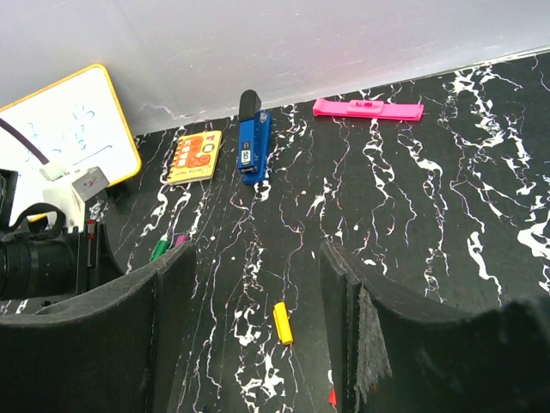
need distance the yellow pen cap at (282, 323) to the spot at (93, 32)
[1] 364 millimeters
[2] 538 millimeters
[2] 538 millimeters
Compute the depth difference, the spot at (51, 54) minus the spot at (266, 299).
[1] 202 millimeters
[2] 393 millimeters
[1] 202 millimeters
Which has the lower depth value, the yellow pen cap at (282, 323) or the spot at (93, 32)?
[1] the spot at (93, 32)
[2] the yellow pen cap at (282, 323)
[2] the yellow pen cap at (282, 323)
depth check: the spot at (45, 317) vs the spot at (266, 395), which is farther
[1] the spot at (266, 395)
[2] the spot at (45, 317)
[1] the spot at (266, 395)
From the spot at (336, 160), how far is the spot at (266, 395)?
[1] 299 millimeters
[2] 137 millimeters
[1] 299 millimeters
How much distance separates the camera from the spot at (130, 374)?
[1] 159 millimeters
[2] 77 millimeters
[2] 77 millimeters
